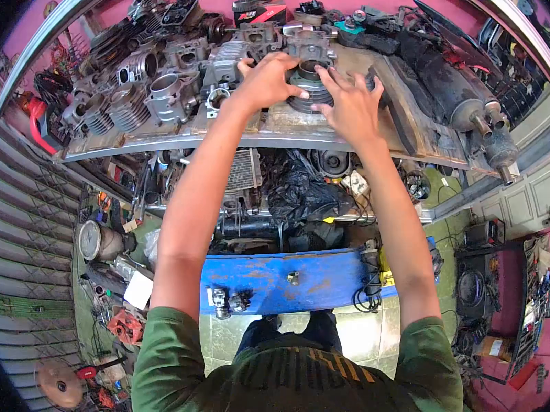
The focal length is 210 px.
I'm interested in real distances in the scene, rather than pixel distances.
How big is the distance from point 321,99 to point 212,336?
1.471 metres

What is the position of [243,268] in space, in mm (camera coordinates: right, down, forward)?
(-141, 271, 895)

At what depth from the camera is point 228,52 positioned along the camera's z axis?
34.2 cm

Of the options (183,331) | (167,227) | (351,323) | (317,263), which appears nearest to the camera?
(183,331)

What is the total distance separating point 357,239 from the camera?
3.536 feet

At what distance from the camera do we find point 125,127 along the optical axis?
1.307 ft

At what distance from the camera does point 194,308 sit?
10.35 inches

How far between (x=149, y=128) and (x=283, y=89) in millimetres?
317

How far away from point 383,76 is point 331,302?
0.868m

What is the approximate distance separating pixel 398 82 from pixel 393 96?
0.170 meters

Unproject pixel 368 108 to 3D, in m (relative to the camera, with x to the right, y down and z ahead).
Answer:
(0.152, -0.162, 0.298)

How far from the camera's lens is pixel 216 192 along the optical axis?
297mm

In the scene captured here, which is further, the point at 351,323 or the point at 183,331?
the point at 351,323

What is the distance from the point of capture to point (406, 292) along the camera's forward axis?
0.870 feet

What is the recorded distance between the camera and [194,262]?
27.8 centimetres

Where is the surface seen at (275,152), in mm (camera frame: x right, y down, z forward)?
(3, -241, 939)

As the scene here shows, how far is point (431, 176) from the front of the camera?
1.496 meters

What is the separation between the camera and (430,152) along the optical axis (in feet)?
1.215

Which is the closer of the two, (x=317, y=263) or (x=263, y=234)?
(x=317, y=263)

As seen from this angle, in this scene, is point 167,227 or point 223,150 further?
point 223,150

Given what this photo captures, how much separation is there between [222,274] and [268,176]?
0.470 metres

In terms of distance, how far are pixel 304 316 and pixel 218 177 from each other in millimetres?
1253

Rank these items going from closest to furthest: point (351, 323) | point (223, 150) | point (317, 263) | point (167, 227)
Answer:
point (167, 227)
point (223, 150)
point (317, 263)
point (351, 323)
